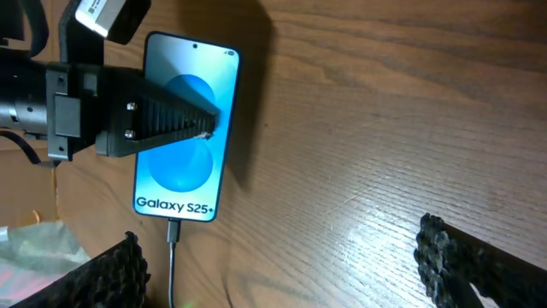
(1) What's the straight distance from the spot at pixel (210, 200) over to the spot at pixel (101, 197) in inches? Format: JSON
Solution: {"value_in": 16.4}
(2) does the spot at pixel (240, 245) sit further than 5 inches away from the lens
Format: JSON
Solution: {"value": true}
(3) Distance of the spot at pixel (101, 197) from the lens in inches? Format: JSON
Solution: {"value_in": 21.8}
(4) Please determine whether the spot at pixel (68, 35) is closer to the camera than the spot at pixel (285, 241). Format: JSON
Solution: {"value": true}
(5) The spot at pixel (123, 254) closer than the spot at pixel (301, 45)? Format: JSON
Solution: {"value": true}
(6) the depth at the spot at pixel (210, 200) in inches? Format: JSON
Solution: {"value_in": 9.9}
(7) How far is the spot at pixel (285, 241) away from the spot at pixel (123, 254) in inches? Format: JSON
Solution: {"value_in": 7.5}
